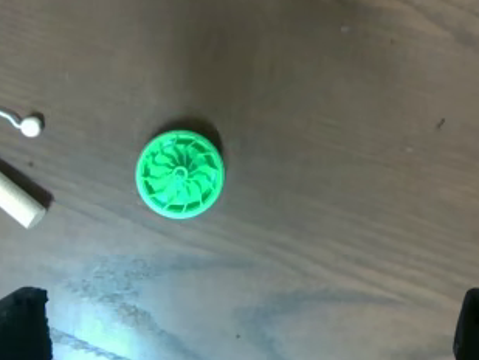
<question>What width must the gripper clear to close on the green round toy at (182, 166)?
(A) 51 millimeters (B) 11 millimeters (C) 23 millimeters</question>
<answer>A</answer>
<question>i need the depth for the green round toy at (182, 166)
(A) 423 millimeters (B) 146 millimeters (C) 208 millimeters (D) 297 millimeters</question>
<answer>D</answer>
